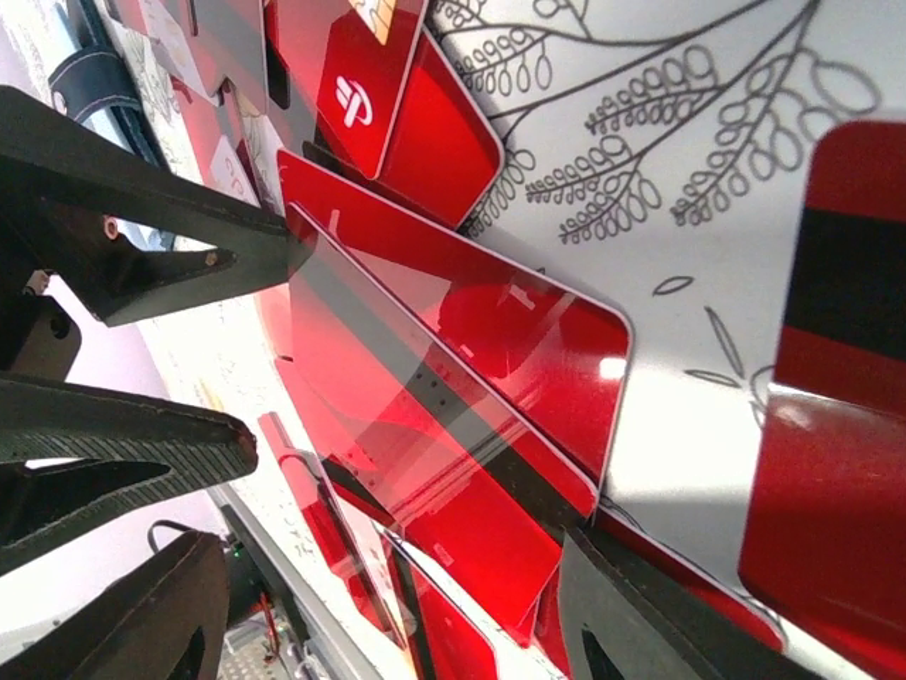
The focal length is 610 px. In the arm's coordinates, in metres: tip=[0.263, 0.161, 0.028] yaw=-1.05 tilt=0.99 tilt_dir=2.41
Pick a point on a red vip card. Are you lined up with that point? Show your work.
Red vip card: pixel (347, 41)
Going straight down, the gripper lands at: (513, 491)
Offset right in the image ≈ -0.046 m
Offset up in the image ≈ 0.063 m
Image right, in the arm's axes = (cos(yaw), sin(yaw)) = (cos(-1.05), sin(-1.05)) = (0.498, -0.867)
Image up, in the arm's axes = (-sin(yaw), cos(yaw)) = (0.867, 0.498)
Move = offset right × image right + offset up × image up = -0.046 × (0.498, -0.867) + 0.063 × (0.867, 0.498) = (0.032, 0.071) m
Target = tip + move = (0.263, 0.161) + (0.032, 0.071) = (0.295, 0.232) m
Distance to move = √(0.032² + 0.071²) = 0.078 m
Lined up (within 0.02 m)? 0.078 ≥ 0.02, so no
